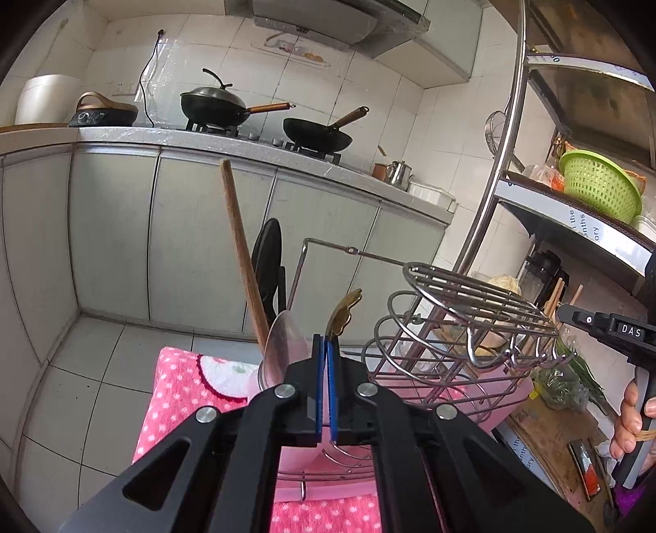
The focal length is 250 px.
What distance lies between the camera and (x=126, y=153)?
53.4 cm

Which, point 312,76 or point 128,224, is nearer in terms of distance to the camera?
point 128,224

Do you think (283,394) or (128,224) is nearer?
(283,394)

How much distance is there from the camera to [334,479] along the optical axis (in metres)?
0.18

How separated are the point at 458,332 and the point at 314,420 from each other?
551 mm

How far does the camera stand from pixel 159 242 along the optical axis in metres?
0.71

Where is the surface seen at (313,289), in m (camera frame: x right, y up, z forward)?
(-0.048, -0.046, 0.989)

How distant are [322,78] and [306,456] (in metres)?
1.50

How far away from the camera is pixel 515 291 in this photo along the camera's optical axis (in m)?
0.46

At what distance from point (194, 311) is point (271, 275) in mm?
897

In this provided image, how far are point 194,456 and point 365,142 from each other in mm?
1519

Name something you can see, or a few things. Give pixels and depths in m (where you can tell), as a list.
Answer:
- black ladle [267, 263]: 0.122 m
- pink dotted towel [185, 394]: 0.235 m
- metal spoon [283, 349]
- wooden spatula handle [240, 246]
- wire rack [463, 328]

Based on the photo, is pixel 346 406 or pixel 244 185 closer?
pixel 346 406

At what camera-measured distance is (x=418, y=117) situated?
4.148 feet

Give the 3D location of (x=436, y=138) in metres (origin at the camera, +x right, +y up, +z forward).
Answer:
(0.599, 0.755, 1.129)

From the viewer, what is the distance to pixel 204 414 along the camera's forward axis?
6.3 cm

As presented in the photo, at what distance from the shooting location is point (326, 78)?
105.7cm

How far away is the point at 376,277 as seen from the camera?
1.05 metres
